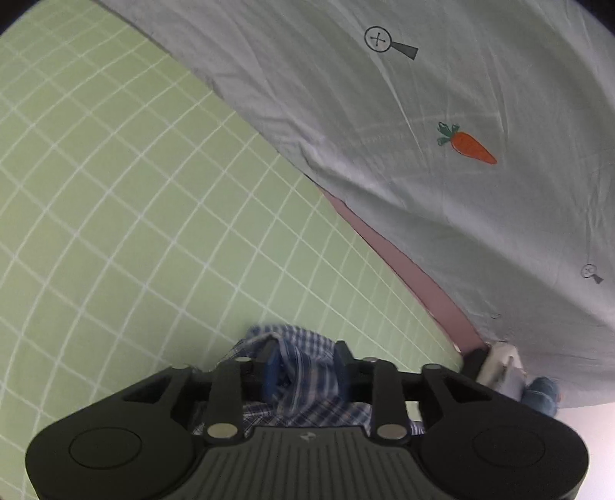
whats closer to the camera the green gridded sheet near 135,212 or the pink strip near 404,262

the green gridded sheet

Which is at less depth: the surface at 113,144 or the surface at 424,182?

the surface at 113,144

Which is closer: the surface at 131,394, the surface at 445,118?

the surface at 131,394

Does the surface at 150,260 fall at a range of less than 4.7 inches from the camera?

nope

